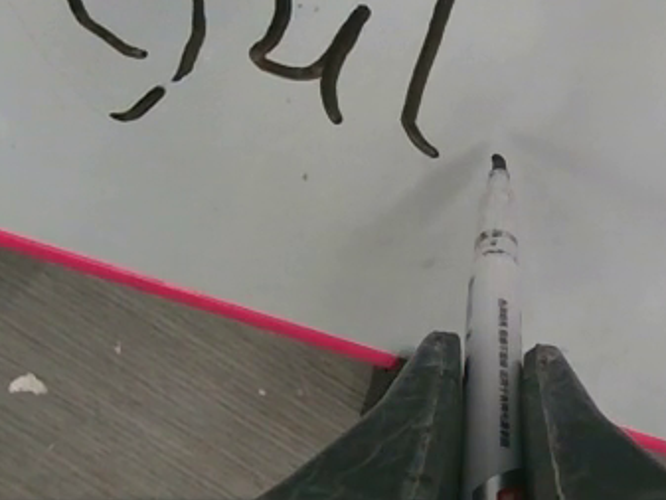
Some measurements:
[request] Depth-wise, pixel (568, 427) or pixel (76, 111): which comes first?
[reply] pixel (568, 427)
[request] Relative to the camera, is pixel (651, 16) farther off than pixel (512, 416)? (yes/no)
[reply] yes
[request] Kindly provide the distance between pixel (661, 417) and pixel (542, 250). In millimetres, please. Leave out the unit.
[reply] 70
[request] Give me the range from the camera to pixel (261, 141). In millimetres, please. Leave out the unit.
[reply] 206
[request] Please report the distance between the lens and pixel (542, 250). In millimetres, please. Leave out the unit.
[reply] 203
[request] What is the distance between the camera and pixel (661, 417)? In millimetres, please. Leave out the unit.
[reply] 230
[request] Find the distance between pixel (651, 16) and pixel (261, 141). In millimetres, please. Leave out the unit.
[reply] 93
